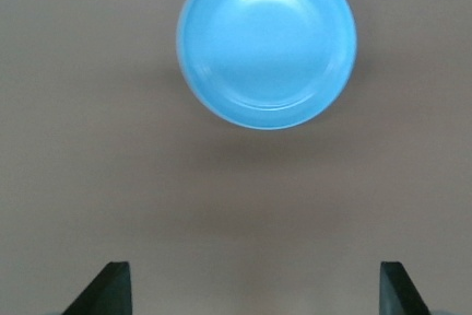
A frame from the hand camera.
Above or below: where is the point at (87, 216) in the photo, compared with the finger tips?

above

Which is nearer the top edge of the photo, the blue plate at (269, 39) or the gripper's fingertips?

the blue plate at (269, 39)

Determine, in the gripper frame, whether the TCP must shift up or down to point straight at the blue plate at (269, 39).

up

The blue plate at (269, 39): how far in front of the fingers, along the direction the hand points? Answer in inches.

13.3 inches

